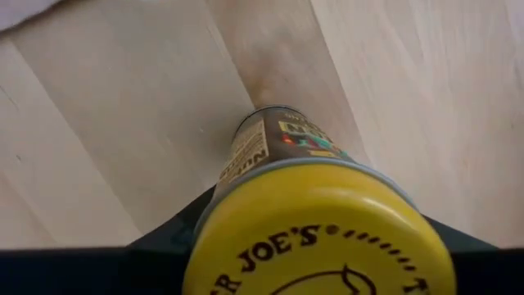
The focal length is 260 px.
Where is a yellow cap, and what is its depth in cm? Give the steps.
Position in the image: (313, 232)
Opposite edges: (202, 230), (431, 228)
Size in pixels = √((431 − 202)² + (230 − 228)²) = 229 px
Physical size ≈ 4.2 cm
Distance from the camera = focal length × physical size ÷ size in pixels = 260 × 4.2 ÷ 229 = 4.8 cm
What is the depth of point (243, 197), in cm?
4.9
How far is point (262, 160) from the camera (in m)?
0.06
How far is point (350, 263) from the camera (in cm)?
4.6
